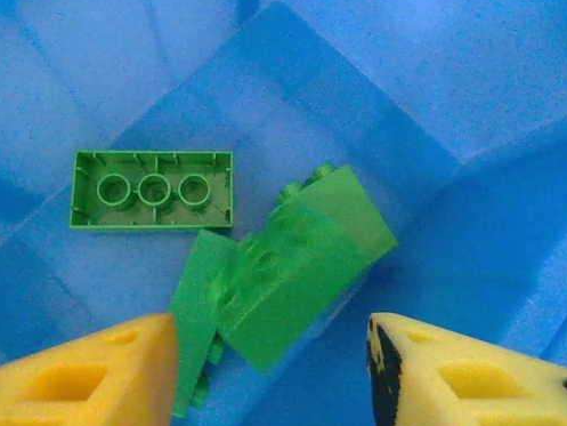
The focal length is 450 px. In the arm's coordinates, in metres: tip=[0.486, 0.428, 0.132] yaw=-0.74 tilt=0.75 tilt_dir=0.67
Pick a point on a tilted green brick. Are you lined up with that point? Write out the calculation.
Tilted green brick: at (293, 275)
Spot straight below the gripper: (250, 325)
Error right in the picture: about 0.013 m
Error up in the picture: about 0.014 m
Picture right, in the arm's axes = (cos(yaw), sin(yaw)) = (cos(-0.74), sin(-0.74)) = (0.738, -0.674)
Picture up, in the arm's axes = (-sin(yaw), cos(yaw)) = (0.674, 0.738)
Move = error right * picture right + error up * picture up = 0.013 * (0.738, -0.674) + 0.014 * (0.674, 0.738) = (0.019, 0.002) m
Target = tip + move = (0.486, 0.428) + (0.019, 0.002) = (0.505, 0.430) m
Distance to move = sqrt(0.019^2 + 0.002^2) = 0.019 m
Lined up (within 0.02 m)? 0.019 < 0.02, so yes
